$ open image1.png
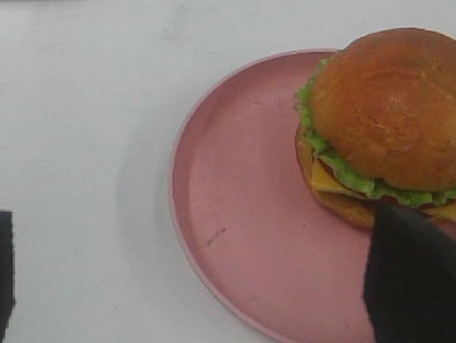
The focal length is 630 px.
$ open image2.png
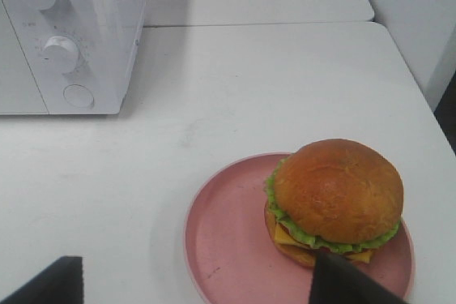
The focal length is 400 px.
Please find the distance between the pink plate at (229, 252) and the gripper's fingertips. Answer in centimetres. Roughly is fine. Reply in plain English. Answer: Something like 28 cm.
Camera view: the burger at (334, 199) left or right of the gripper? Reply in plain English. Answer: Going by the photo, right.
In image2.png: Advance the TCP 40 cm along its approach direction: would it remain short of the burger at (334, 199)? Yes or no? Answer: No.
